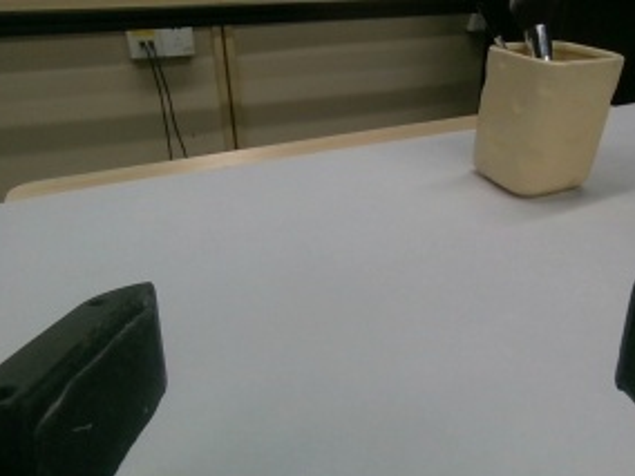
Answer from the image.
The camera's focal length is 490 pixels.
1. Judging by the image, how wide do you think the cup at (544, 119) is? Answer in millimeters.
98 mm.
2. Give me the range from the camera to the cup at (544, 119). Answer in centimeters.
36.3 cm.
